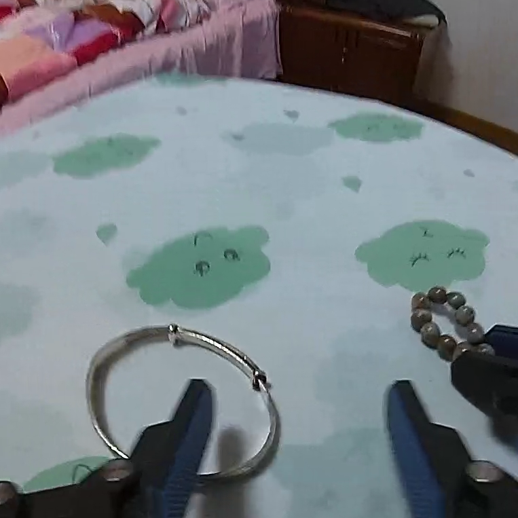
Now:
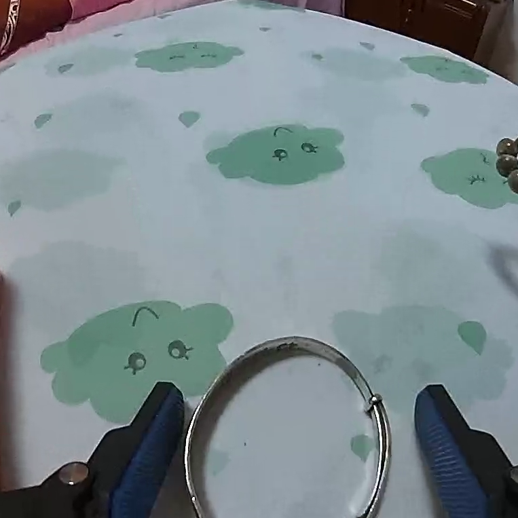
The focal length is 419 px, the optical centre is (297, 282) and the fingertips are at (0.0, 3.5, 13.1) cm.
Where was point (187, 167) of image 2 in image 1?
[106, 294]
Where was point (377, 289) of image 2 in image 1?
[314, 416]
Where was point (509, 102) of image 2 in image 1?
[447, 154]
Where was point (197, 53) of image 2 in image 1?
[113, 150]
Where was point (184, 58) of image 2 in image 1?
[100, 158]
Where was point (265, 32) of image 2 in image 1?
[183, 116]
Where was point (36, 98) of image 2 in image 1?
out of view
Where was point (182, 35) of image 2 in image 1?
[99, 130]
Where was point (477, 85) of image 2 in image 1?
[411, 141]
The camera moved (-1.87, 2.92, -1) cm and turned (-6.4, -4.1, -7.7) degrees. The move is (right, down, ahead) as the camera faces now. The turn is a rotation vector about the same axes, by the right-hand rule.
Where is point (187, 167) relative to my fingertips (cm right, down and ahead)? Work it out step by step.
In image 1: (106, 294)
Lens distortion: too large to triangulate
Depth by eye ≈ 18.1 cm
Right of the camera ≈ -5.0 cm
Down from the camera ≈ -5.2 cm
Offset = (right, down, depth) - fingertips = (-5.0, -5.2, 18.1) - (0.0, 3.5, 13.1) = (-5.0, -8.7, 5.0) cm
Between the fingers? no
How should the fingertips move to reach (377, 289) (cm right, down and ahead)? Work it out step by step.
In image 1: (314, 416)
Lens distortion: small
Corrected for the turn = (314, 416) rotated by (6.4, 4.1, 7.7) degrees = (329, 370)
Disparity in y = 370 - 289 = 81 px
Pixels from centre = 370 - 282 = 88 px
Depth = (focal length × move down - pixels from centre × move ahead) / disparity = (419 × 2.92 - 88 × (-1)) / 81 = (1223.48 - (-88)) / 81 = 1311.48 / 81 = 16.2 cm
Right of the camera = (x - centre x) × depth / focal length = (377 - 297) × 16.2 / 419 = 3.1 cm
Down from the camera = (y - centre y) × depth / focal length = (289 - 282) × 16.2 / 419 = 0.3 cm
Offset = (right, down, depth) - fingertips = (3.1, 0.3, 16.2) - (0.0, 3.5, 13.1) = (3.1, -3.2, 3.1) cm
Between the fingers? no
